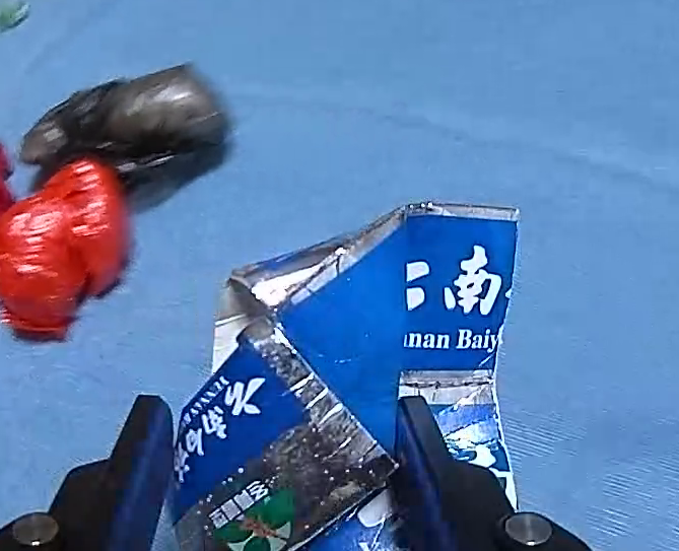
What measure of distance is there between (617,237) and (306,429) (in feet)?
0.593

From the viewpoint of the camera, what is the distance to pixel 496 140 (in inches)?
11.03

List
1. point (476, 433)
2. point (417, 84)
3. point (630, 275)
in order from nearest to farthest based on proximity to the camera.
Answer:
point (476, 433) < point (630, 275) < point (417, 84)

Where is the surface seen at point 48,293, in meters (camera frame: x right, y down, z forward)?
(-0.120, 0.009, 0.238)

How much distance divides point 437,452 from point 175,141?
0.224m

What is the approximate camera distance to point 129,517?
8.4cm

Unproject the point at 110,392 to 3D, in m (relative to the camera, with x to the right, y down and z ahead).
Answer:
(-0.089, 0.047, 0.230)

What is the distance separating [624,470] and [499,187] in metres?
0.132

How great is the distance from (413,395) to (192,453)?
0.043 m

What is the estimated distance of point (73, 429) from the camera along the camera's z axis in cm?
22.1

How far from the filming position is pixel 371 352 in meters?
0.113

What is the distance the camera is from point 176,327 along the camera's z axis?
24.5cm

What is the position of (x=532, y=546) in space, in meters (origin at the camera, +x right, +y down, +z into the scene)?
(0.027, 0.037, 0.076)

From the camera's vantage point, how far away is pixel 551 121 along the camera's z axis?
0.282 metres

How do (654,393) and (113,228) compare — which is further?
(113,228)

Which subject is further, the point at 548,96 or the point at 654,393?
the point at 548,96

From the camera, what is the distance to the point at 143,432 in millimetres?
102

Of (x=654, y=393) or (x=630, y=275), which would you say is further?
(x=630, y=275)

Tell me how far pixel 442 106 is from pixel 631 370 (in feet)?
0.540

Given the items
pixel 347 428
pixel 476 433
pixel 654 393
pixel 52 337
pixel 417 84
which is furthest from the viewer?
pixel 417 84

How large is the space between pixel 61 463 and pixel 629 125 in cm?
28.9

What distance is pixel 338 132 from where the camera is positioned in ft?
0.992

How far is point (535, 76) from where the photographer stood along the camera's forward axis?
0.306 m
